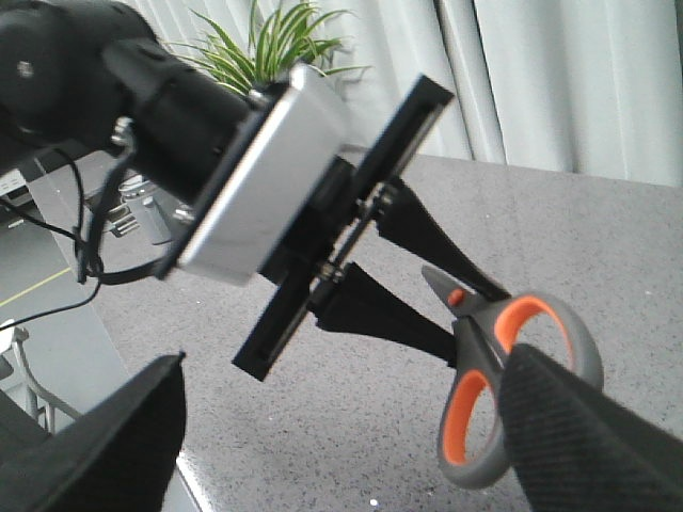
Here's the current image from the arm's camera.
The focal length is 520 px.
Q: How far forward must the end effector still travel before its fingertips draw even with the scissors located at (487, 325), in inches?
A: 4.2in
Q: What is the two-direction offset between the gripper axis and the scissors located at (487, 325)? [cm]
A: Right 6.4cm and down 4.5cm
